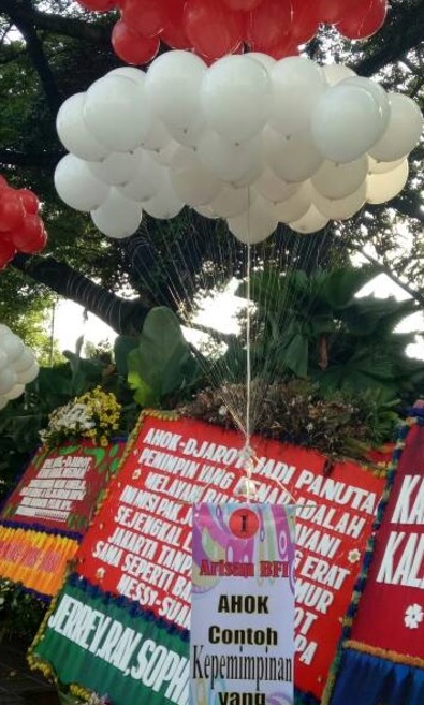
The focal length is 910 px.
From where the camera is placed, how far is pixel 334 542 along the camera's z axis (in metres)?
4.62

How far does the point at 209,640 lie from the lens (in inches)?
149

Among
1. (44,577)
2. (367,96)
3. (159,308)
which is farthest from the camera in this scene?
(159,308)

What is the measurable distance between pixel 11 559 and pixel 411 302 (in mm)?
3962

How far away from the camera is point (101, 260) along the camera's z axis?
59.3 feet

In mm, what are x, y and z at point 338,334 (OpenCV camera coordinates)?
(1056, -152, 7534)

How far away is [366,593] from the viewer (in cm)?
412

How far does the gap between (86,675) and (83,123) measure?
3.19 metres

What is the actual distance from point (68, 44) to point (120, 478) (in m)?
11.7

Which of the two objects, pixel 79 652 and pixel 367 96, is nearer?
pixel 367 96

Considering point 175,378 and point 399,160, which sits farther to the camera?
point 175,378

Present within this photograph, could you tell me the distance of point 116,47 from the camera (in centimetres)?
487

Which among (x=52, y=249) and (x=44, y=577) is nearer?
(x=44, y=577)

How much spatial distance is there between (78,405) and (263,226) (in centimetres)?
323

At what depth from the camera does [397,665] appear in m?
3.76

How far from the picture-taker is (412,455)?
13.9ft

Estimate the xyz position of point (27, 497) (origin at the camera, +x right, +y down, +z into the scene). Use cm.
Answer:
(-158, 124, 780)

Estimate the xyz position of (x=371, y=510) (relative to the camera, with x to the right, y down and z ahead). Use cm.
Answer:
(80, 79, 456)

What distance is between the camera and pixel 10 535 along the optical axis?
24.9 feet

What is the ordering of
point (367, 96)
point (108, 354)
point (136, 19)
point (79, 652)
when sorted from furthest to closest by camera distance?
point (108, 354) > point (79, 652) > point (136, 19) > point (367, 96)

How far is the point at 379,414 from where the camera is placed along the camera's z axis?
609 centimetres

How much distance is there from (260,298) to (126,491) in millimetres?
2441

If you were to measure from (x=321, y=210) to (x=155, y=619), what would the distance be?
251cm
